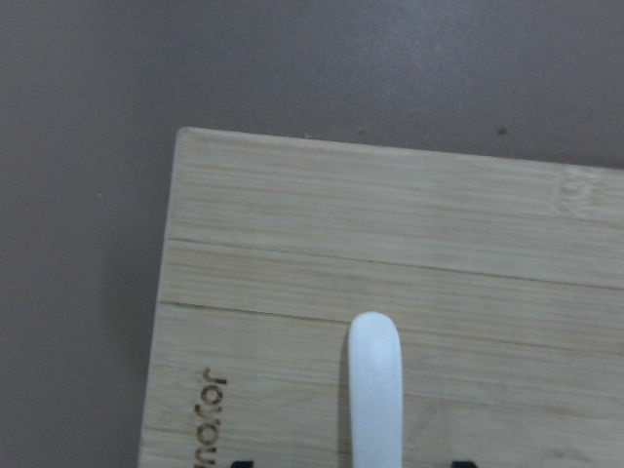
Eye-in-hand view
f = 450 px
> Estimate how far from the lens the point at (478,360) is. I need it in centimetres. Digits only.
15.6
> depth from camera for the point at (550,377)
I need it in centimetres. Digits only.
15.6
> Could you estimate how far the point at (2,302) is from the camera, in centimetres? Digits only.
18.0
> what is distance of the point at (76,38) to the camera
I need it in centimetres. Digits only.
18.2
